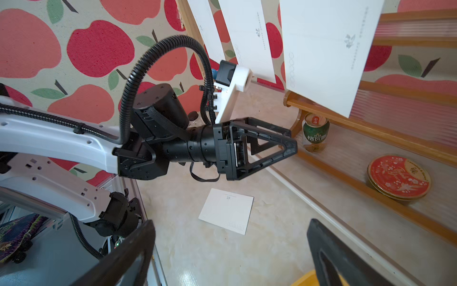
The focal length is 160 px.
Operator: Left or right: where is the table card relative to the jaws?
Robot: Left
Operator: How much lateral travel brings the tool tip in line with the green can?
Robot: Right by 22.4 cm
Operator: The green can — how far ahead of the fingertips along the approach axis?
Robot: 31.5 cm
